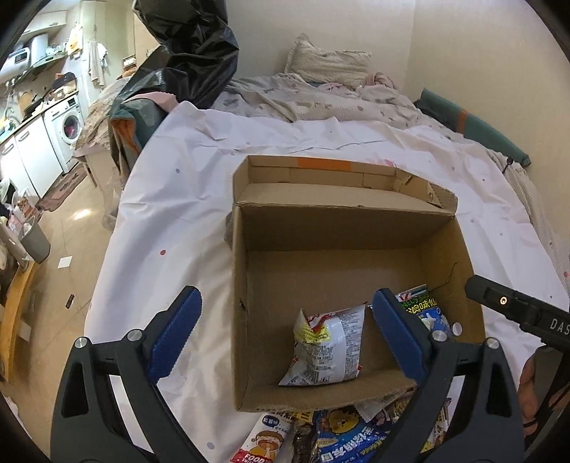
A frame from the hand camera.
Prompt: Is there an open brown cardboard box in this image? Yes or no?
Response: Yes

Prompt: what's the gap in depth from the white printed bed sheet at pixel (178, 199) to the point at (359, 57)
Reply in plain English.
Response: Just about 73.1 cm.

